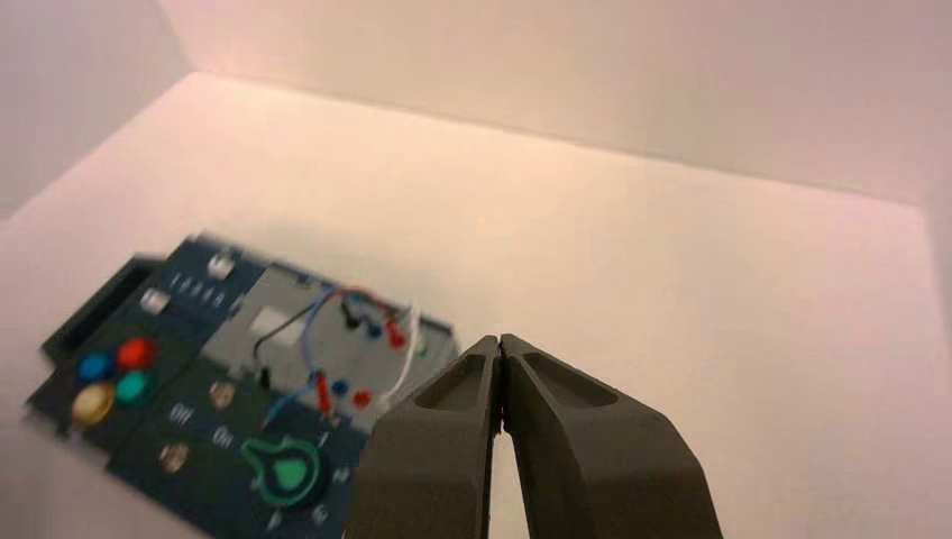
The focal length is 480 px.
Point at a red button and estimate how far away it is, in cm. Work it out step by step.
Position in the image: (137, 350)
Opposite edges: (117, 354), (155, 354)
Span in pixels = 155 - 117 = 38 px
True span ≈ 3.1 cm
Depth = focal length · true span / span in pixels = 480 · 3.1 / 38 = 39.2 cm
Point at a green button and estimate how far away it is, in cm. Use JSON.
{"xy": [134, 386], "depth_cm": 39.4}
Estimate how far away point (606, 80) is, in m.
0.58
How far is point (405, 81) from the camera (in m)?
0.70
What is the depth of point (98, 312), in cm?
45.6
